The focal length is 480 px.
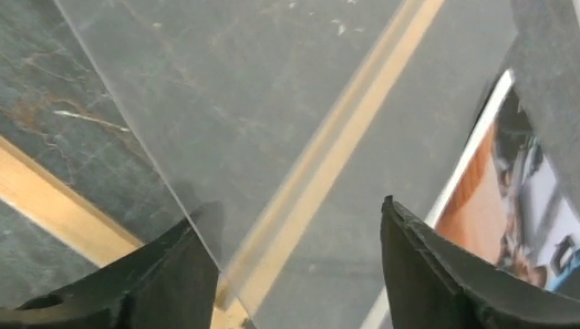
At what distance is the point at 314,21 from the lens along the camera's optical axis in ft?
1.008

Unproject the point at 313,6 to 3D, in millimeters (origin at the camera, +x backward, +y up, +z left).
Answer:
(-307, 102, -16)

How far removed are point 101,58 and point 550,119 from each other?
0.460m

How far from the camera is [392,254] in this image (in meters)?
0.127

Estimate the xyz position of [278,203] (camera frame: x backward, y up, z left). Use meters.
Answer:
(-0.287, -0.023, 0.007)

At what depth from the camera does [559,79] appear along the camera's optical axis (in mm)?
516

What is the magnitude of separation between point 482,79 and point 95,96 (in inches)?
13.06

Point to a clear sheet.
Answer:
(281,57)

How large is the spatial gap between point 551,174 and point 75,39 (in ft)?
1.537

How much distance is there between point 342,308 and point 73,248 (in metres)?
0.181

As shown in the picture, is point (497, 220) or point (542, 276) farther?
point (542, 276)

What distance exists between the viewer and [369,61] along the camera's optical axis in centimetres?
33.6

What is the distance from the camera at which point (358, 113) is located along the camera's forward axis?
0.329 m

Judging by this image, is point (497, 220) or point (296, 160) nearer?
point (296, 160)

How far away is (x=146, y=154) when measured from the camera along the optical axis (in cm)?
24.1

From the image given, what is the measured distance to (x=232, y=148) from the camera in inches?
10.64

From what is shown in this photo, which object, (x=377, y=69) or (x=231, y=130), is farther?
(x=377, y=69)

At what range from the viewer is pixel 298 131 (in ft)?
0.978
